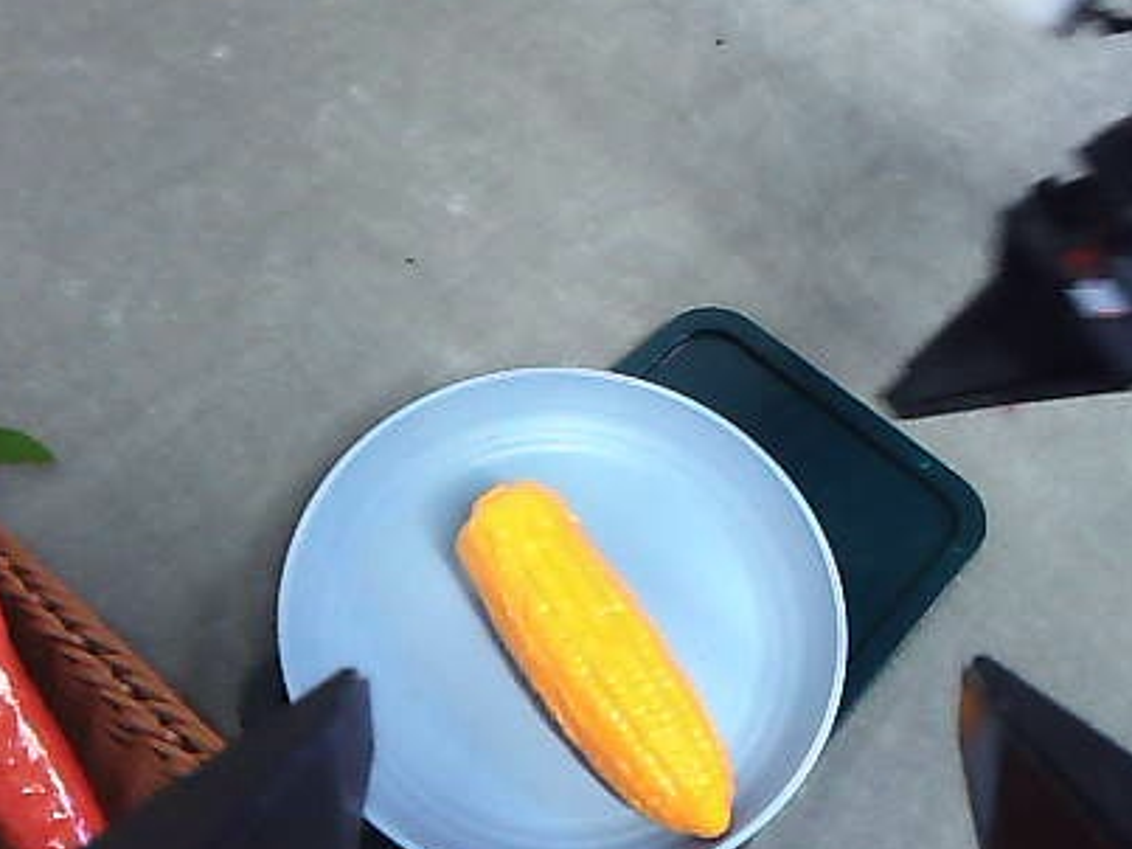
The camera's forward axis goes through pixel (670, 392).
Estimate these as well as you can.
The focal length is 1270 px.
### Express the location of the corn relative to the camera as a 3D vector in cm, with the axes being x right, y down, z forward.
-3.2, 8.2, 43.7

